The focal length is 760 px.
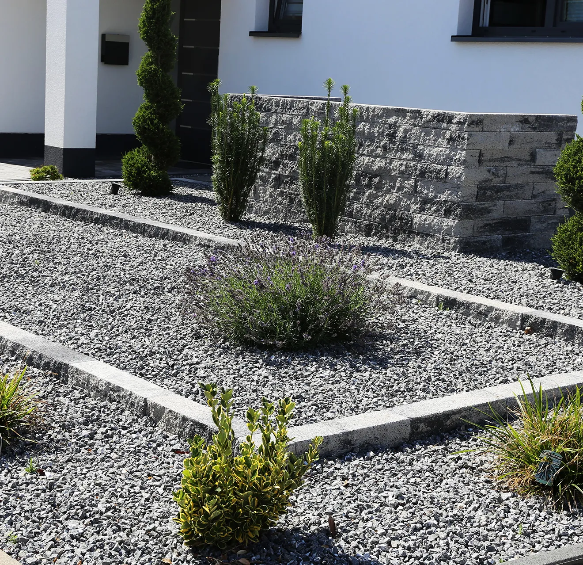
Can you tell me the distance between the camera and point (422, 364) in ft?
14.0

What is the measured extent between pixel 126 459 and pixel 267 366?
46.3 inches

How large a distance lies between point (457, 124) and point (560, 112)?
2.07 metres

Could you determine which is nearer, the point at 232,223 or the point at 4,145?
the point at 232,223

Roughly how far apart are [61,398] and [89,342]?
737mm

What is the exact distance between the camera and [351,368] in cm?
412

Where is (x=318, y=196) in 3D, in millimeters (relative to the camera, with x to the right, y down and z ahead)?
(247, -791, 7000)

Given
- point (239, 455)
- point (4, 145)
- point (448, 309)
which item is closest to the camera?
point (239, 455)

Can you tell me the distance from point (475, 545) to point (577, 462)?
2.20 ft

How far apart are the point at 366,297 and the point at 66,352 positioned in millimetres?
1803

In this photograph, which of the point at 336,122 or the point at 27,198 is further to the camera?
the point at 27,198

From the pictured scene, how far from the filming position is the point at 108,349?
424cm

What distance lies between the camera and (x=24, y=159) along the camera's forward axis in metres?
13.8

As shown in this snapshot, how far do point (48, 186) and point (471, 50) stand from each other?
5484 millimetres

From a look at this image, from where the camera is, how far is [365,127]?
24.5ft

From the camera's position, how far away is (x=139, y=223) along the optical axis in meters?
7.48

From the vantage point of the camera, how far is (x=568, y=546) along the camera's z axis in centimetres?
265

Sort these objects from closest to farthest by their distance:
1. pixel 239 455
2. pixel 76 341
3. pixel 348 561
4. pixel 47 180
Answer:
pixel 348 561 → pixel 239 455 → pixel 76 341 → pixel 47 180

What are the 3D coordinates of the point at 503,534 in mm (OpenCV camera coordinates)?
(770, 915, 2750)

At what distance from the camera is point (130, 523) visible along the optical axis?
265cm

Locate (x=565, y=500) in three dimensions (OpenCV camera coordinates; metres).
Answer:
(1.09, 0.87, 3.01)

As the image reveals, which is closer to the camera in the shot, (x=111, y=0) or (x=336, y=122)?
(x=336, y=122)

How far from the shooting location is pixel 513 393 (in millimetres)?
3752
